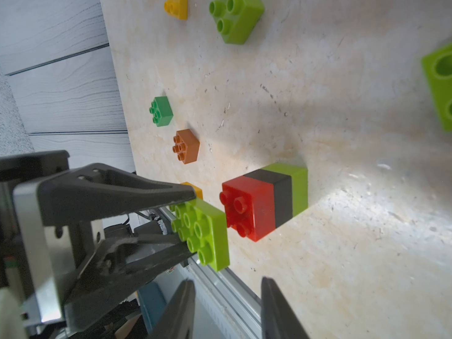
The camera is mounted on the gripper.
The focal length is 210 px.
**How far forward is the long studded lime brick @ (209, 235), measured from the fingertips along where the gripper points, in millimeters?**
In the pointing direction, the distance still to close between the jaws and the long studded lime brick @ (209, 235) is 24 mm.

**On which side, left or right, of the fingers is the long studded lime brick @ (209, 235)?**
The side of the gripper that the long studded lime brick @ (209, 235) is on is the left.

